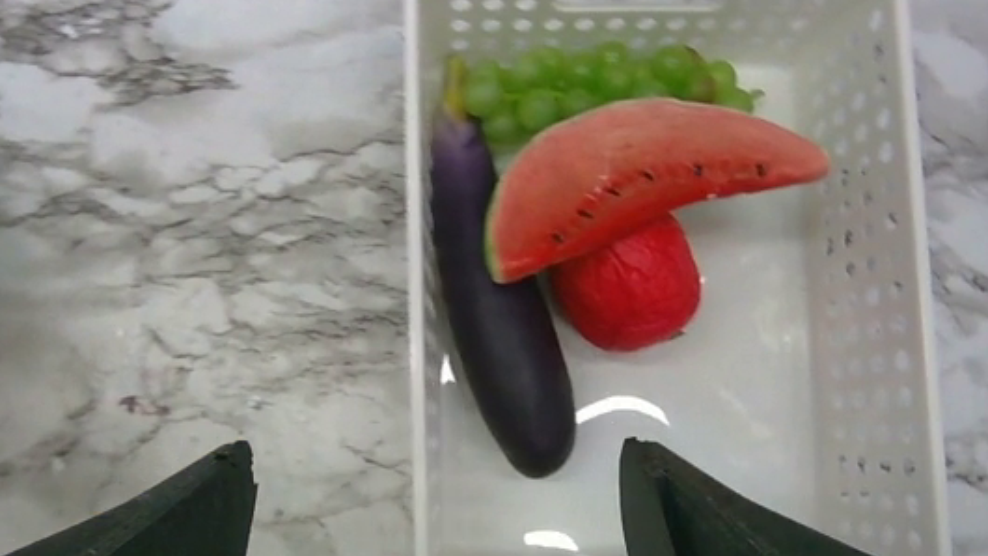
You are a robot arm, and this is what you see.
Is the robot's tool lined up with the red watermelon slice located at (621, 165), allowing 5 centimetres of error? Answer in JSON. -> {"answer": false}
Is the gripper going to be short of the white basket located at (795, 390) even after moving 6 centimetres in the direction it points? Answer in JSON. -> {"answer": true}
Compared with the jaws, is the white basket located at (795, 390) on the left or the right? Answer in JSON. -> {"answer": "right"}
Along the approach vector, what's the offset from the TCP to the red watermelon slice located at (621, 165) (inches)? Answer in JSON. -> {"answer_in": 7.1}
